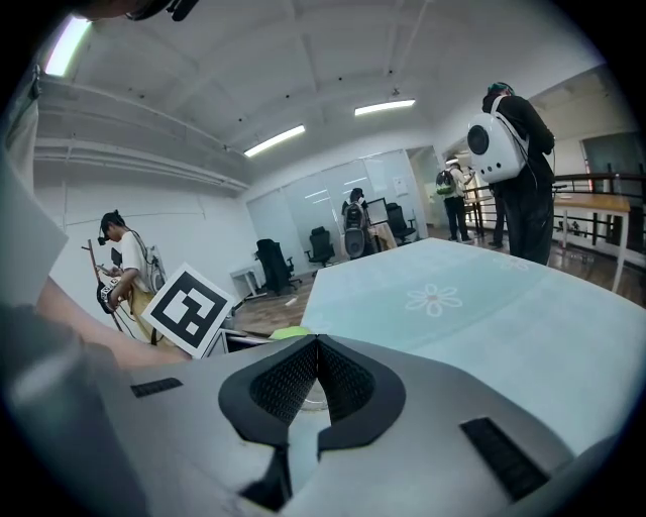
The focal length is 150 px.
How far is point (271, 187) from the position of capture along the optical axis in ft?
11.899

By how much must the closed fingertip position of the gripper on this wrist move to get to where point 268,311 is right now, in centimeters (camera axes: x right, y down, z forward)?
(-84.1, 83.0, 223.3)

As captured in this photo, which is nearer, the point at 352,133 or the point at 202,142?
the point at 202,142

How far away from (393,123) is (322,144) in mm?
1909

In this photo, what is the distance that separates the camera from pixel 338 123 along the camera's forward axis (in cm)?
306.7

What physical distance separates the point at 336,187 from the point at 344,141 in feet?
3.893

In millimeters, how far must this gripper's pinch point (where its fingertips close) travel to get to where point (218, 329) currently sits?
90

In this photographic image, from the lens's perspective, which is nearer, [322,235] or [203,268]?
[203,268]

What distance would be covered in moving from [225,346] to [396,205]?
3.747 meters

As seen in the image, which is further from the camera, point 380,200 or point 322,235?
point 322,235

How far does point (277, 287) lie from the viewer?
2.789 m

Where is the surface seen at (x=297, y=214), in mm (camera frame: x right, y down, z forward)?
(-593, -1066, 3695)

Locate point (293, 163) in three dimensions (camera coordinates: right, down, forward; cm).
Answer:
(-69.5, -235.7, 342.9)

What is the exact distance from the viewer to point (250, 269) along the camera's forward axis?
9.608 ft

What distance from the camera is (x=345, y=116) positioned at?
289.4cm

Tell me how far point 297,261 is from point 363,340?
144.16 inches

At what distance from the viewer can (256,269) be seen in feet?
9.867

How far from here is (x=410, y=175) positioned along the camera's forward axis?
316.7 centimetres

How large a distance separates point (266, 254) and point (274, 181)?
6.960 feet

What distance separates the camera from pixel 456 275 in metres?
0.385

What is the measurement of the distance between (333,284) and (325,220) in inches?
122.29

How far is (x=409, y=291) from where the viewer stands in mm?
423

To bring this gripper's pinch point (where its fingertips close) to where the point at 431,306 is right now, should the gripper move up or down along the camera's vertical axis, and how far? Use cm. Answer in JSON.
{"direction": "down", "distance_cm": 6.8}

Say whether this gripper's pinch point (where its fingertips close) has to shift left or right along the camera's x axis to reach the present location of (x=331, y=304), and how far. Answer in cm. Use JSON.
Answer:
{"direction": "right", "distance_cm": 4.4}

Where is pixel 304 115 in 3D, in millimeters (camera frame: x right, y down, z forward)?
(-362, -3074, 2593)
